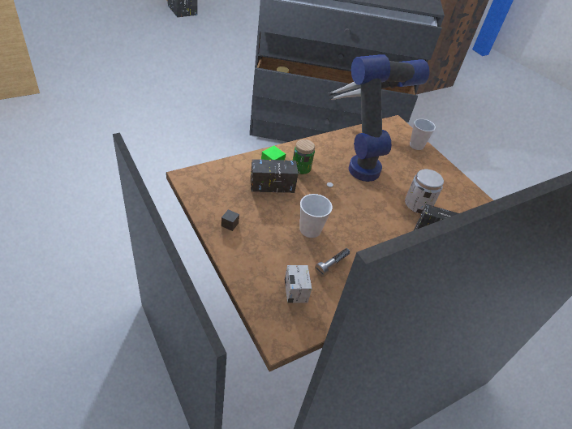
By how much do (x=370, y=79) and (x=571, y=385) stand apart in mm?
1430

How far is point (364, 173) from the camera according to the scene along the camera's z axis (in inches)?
58.98

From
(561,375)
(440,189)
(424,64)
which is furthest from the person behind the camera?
(561,375)

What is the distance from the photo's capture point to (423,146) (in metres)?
1.67

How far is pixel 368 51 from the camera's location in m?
2.25

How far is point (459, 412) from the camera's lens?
172.4cm

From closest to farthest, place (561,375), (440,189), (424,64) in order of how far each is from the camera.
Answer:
(440,189) < (424,64) < (561,375)

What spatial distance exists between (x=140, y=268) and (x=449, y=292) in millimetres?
1060

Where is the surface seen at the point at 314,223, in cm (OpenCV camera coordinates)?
(7.6, 2.4, 127.3)

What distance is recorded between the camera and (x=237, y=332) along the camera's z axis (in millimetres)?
1831

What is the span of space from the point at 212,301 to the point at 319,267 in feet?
2.69

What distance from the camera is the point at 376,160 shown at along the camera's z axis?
150.0cm

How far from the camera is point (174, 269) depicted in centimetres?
101.0

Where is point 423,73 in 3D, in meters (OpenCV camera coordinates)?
(0.440, -0.453, 1.534)

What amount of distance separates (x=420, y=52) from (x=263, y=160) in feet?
3.71

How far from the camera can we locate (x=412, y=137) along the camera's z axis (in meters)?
1.66

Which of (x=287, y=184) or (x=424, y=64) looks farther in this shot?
(x=424, y=64)

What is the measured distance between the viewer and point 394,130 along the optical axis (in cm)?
174.2

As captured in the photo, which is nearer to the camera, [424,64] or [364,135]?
[364,135]

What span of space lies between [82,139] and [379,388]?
82.62 inches

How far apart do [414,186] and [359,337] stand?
2.514 feet

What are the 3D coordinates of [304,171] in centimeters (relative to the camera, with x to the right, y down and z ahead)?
(5.8, -13.5, 149.5)
